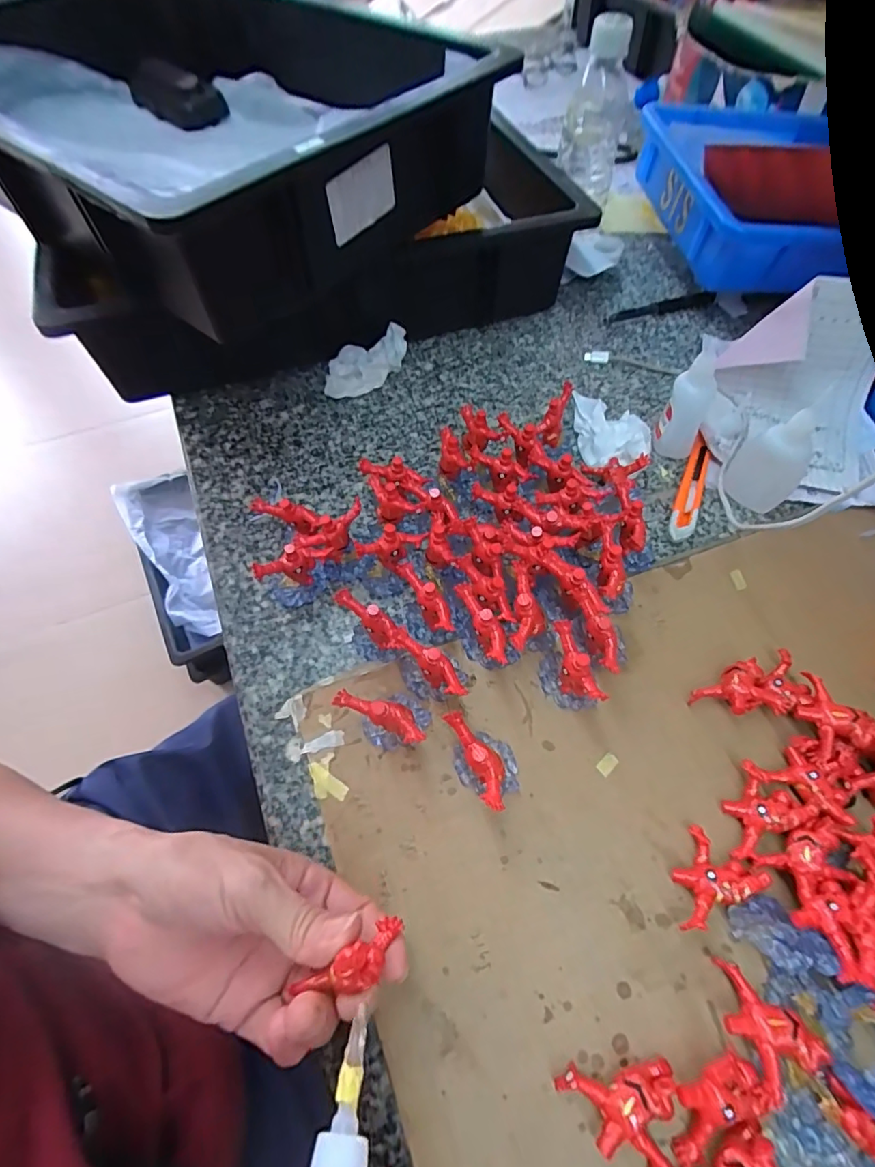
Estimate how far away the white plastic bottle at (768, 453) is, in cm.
37.8
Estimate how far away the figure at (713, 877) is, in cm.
26.4
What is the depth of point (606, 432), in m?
0.418
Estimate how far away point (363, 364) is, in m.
0.454
